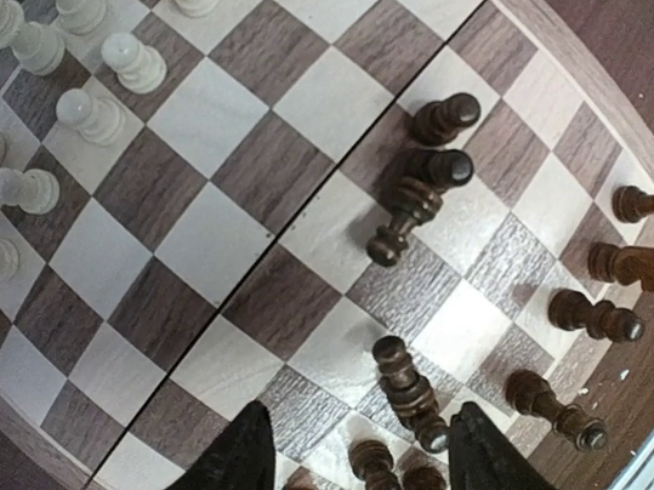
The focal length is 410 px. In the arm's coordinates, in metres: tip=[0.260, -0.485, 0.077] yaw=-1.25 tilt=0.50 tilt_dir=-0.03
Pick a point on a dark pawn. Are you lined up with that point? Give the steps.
Dark pawn: pixel (572, 313)
Where the gripper would land: (340, 371)
Offset right in the image ≈ 0.086 m
Offset up in the image ≈ 0.017 m
Image right, in the arm's axes = (cos(yaw), sin(yaw)) = (cos(-1.25), sin(-1.25)) = (0.315, -0.949)
Image up, in the arm's axes = (-sin(yaw), cos(yaw)) = (0.949, 0.315)
Move = offset right * image right + offset up * image up = 0.086 * (0.315, -0.949) + 0.017 * (0.949, 0.315) = (0.043, -0.076) m
Goal = tip + move = (0.260, -0.485) + (0.043, -0.076) = (0.303, -0.561) m
Length of the move = sqrt(0.043^2 + (-0.076)^2) = 0.087 m
Lined up (within 0.02 m)? 0.087 >= 0.02, so no
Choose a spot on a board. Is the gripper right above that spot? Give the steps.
Board: pixel (197, 280)
Where the gripper would land: (340, 371)
Offset right in the image ≈ -0.046 m
Offset up in the image ≈ 0.032 m
Image right, in the arm's axes = (cos(yaw), sin(yaw)) = (cos(-1.25), sin(-1.25)) = (0.315, -0.949)
Image up, in the arm's axes = (-sin(yaw), cos(yaw)) = (0.949, 0.315)
Move = offset right * image right + offset up * image up = -0.046 * (0.315, -0.949) + 0.032 * (0.949, 0.315) = (0.016, 0.054) m
Goal = tip + move = (0.260, -0.485) + (0.016, 0.054) = (0.276, -0.431) m
Length of the move = sqrt(0.016^2 + 0.054^2) = 0.056 m
Lined up (within 0.02 m)? 0.056 >= 0.02, so no
